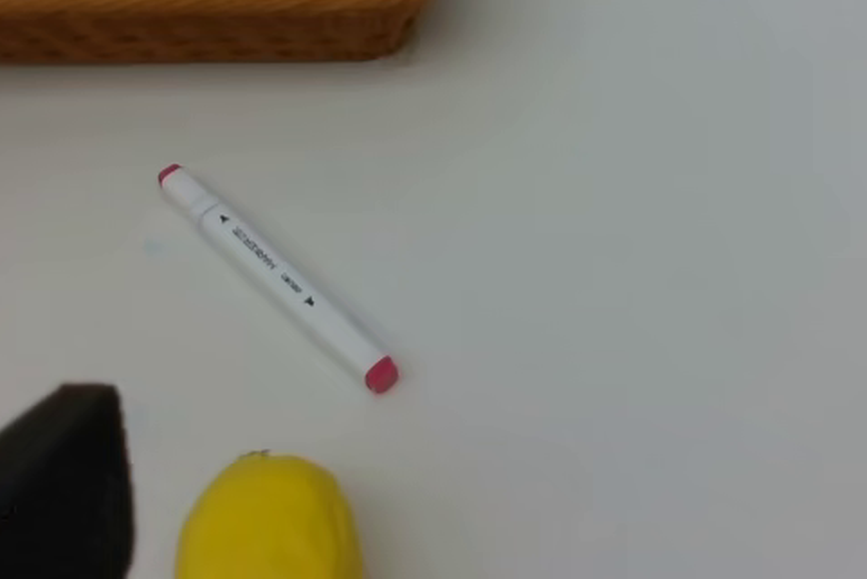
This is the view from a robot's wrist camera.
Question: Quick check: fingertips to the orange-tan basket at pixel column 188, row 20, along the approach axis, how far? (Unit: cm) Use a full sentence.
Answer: Along where the gripper points, the separation between its tips and the orange-tan basket at pixel column 188, row 20 is 38.6 cm.

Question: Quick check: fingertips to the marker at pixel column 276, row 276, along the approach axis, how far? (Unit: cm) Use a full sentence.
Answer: Along where the gripper points, the separation between its tips and the marker at pixel column 276, row 276 is 28.5 cm.

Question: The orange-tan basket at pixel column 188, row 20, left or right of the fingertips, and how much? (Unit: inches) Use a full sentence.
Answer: Taken left-right from the claw, the orange-tan basket at pixel column 188, row 20 is located 5.3 in to the left.

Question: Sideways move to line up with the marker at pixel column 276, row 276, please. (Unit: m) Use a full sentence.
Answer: Laterally, the marker at pixel column 276, row 276 lies away from the gripper tips by 0.083 m to the left.

